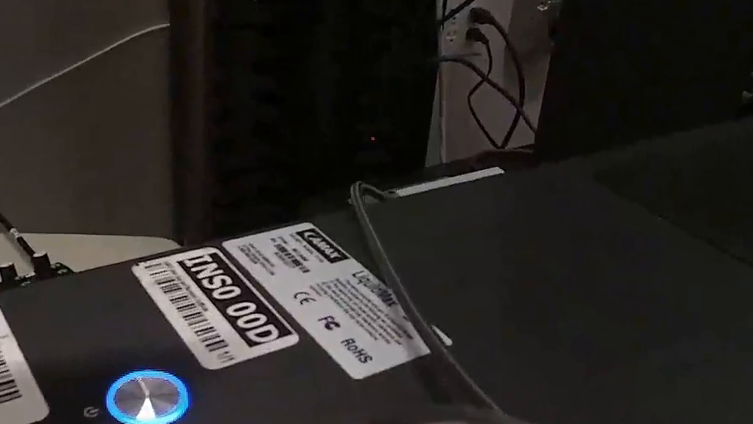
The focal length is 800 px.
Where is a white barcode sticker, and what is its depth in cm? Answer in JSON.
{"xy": [209, 302], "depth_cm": 20.7}
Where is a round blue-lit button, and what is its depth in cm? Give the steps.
Location: (150, 399)
Edge pixels: (105, 399), (189, 399)
Span in pixels = 189 - 105 = 84 px
Real span ≈ 1.8 cm
Depth = focal length × real span / span in pixels = 800 × 1.8 / 84 = 17.1 cm
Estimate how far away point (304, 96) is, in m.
1.037
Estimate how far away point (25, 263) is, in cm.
61.8
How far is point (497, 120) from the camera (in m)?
1.459
